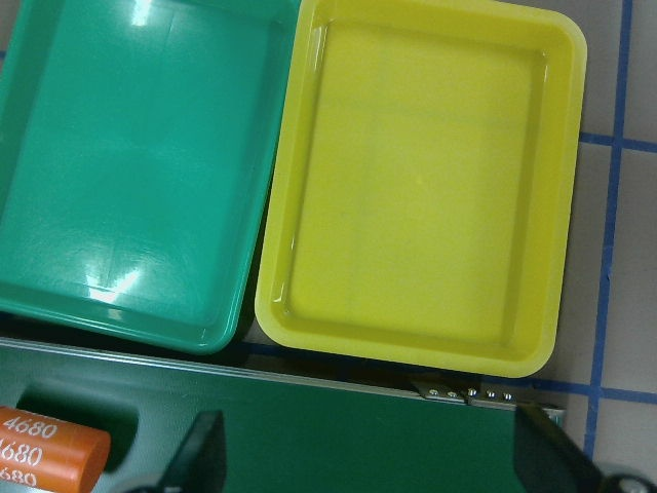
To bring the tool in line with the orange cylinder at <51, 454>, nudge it left.
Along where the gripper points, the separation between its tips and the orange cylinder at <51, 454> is 7 in.
